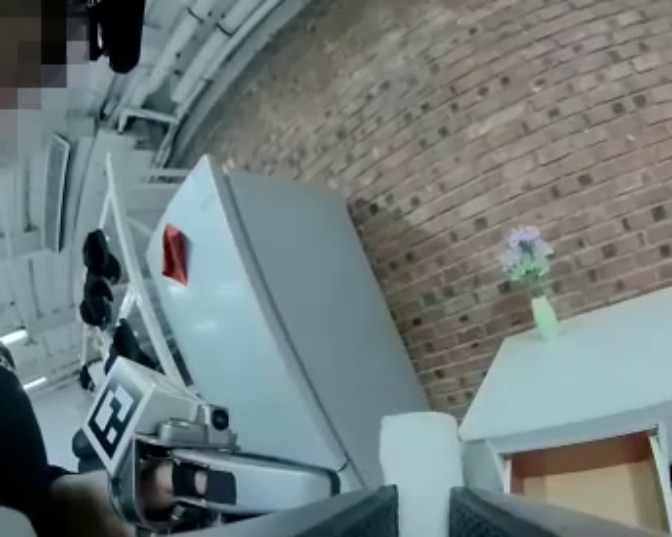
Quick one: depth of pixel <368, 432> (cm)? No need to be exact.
78 cm or so.

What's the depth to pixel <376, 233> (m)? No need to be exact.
1.23 m, roughly.

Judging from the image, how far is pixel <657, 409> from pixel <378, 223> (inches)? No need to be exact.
It's about 43 in.

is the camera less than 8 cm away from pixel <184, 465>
nope

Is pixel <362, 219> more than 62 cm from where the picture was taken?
yep

